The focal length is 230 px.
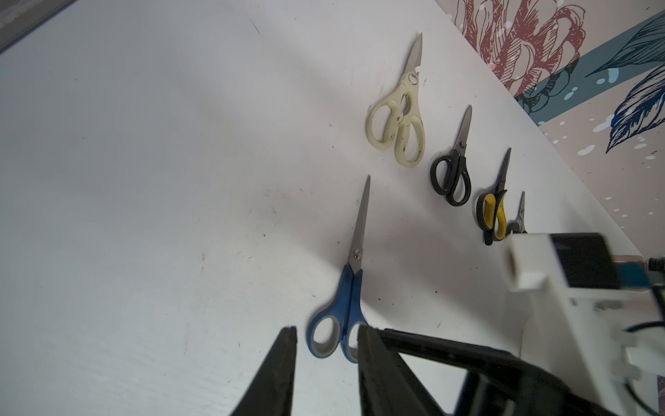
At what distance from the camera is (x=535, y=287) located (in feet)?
0.429

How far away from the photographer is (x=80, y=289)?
153 millimetres

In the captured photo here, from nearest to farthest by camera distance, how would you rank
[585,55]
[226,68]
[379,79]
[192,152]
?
1. [192,152]
2. [226,68]
3. [379,79]
4. [585,55]

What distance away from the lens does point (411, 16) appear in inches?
13.68

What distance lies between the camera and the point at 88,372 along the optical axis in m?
0.148

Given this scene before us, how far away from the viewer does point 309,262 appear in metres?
0.221

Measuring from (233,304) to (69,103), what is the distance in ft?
0.594

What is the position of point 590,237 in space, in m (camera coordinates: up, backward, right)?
(-0.018, -0.128, 0.144)

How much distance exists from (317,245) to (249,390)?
0.165 m

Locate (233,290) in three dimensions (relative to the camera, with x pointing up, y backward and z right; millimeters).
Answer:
(-66, -190, -78)

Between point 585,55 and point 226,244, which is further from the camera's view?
point 585,55

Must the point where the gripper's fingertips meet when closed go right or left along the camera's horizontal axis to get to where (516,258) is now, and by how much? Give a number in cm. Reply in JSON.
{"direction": "right", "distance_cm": 10.7}

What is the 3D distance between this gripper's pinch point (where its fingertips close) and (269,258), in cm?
12.3

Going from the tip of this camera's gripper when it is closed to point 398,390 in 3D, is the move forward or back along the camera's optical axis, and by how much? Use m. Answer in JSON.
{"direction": "back", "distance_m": 0.032}

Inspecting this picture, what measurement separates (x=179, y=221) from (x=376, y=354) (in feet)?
0.565

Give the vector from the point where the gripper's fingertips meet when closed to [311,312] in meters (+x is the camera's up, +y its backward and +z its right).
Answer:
(-0.044, -0.119, -0.016)

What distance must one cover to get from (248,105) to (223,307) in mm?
168

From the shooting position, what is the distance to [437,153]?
32.4 cm

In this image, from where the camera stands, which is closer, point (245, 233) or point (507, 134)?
point (245, 233)

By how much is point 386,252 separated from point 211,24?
274mm

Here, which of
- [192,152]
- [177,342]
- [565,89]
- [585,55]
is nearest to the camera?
[177,342]

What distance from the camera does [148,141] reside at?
0.597 ft

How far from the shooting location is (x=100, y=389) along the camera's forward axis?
0.149 meters

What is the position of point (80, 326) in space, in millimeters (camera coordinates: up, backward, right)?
(-74, -150, -160)

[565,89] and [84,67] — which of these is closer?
[84,67]

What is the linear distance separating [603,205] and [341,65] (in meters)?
0.752

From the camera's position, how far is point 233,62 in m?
0.220
